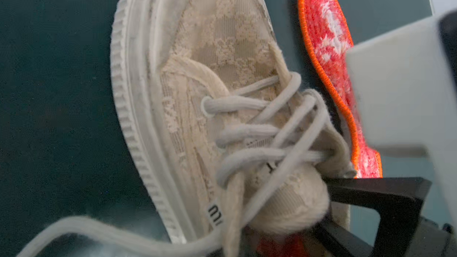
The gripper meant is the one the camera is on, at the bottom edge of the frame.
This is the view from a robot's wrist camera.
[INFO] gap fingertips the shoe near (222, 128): 4.6 centimeters.
